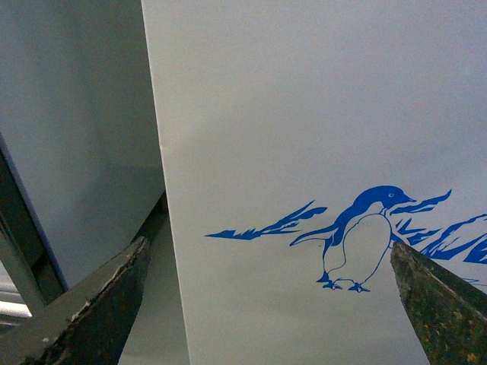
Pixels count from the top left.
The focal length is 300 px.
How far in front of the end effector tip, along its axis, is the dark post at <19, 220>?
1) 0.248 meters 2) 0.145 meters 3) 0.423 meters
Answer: 1
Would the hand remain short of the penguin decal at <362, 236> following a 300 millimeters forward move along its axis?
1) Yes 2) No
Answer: 2
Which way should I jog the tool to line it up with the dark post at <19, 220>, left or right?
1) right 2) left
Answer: 2
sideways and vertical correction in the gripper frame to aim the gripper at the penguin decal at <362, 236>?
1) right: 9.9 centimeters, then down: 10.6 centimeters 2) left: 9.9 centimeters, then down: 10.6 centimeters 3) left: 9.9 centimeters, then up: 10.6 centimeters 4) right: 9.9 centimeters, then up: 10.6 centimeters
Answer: 1
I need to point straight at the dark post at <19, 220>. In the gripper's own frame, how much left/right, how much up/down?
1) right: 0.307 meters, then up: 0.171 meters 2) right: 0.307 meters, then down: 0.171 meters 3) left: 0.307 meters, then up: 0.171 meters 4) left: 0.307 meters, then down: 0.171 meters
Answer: 4
